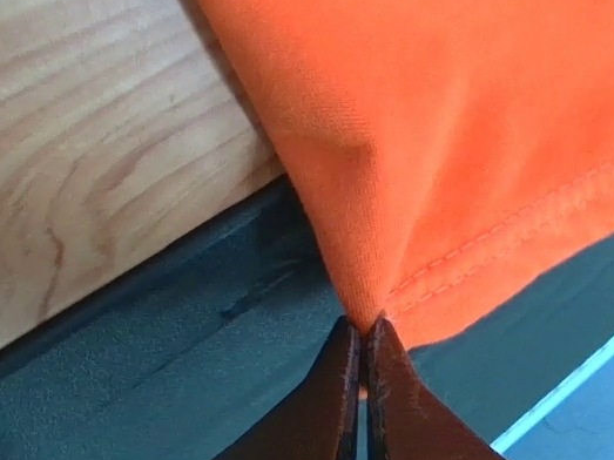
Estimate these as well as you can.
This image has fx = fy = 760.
<question>Work out how far the orange t-shirt at (524, 18) is from the camera's viewpoint.</question>
<answer>The orange t-shirt at (524, 18) has a depth from the camera of 15.0 centimeters.</answer>
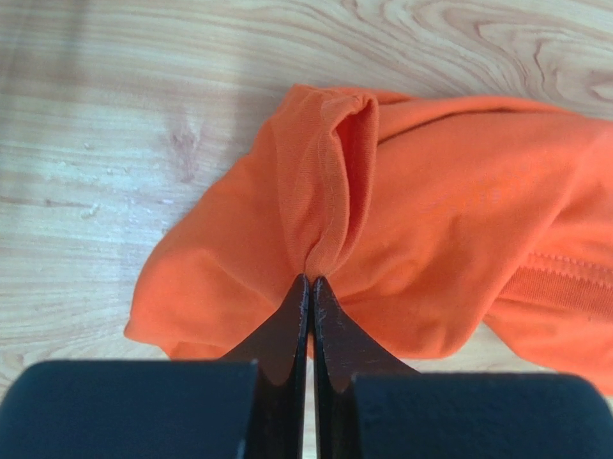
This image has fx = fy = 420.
<question>Work out how far pixel (590, 138) is from the camera's viewpoint.</question>
<answer>Pixel (590, 138) has a depth from the camera of 19.6 centimeters.</answer>
